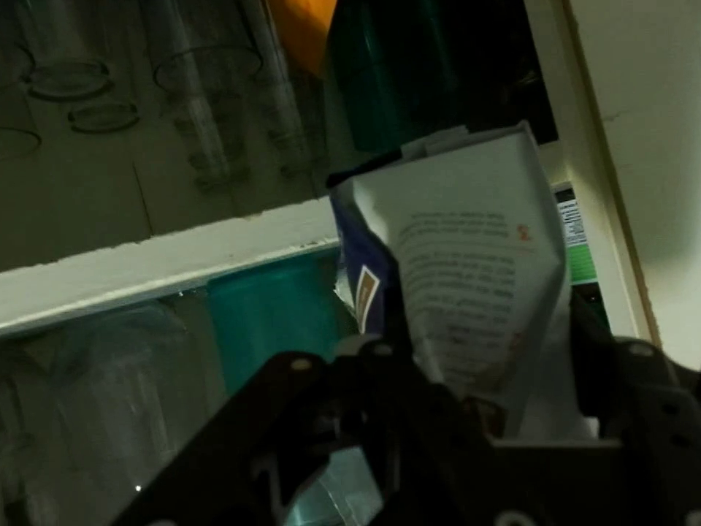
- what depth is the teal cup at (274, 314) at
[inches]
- Around 12.4 inches.
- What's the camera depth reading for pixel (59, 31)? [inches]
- The camera is 15.1 inches from pixel (59, 31).
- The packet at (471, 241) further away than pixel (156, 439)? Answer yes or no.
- no
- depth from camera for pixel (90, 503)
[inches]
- 19.0 inches, roughly.
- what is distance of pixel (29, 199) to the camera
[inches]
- Depth: 20.3 inches.
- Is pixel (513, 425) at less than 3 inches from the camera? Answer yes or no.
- no
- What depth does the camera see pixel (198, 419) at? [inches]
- 14.7 inches from the camera.
